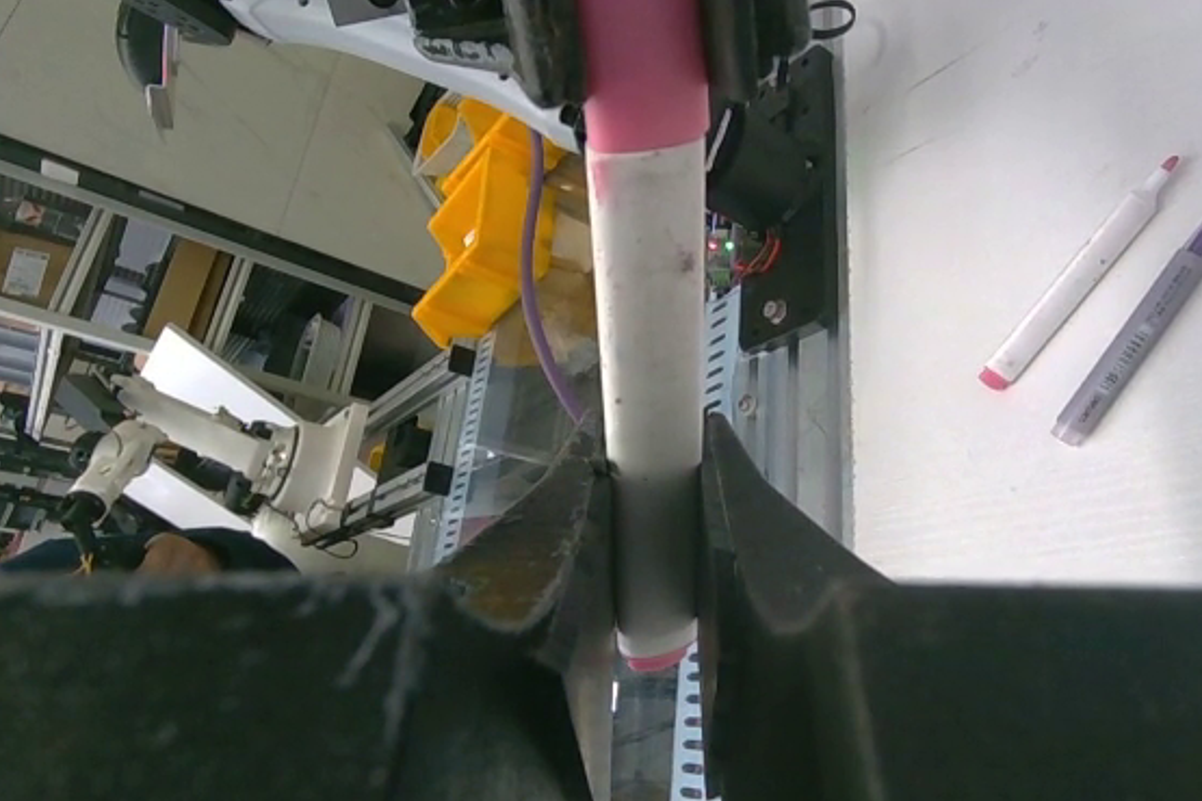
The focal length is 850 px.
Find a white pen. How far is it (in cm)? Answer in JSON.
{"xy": [1133, 213], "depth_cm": 31.8}
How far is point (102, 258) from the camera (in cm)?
243.3
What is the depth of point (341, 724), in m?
0.031
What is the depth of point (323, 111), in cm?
271.8
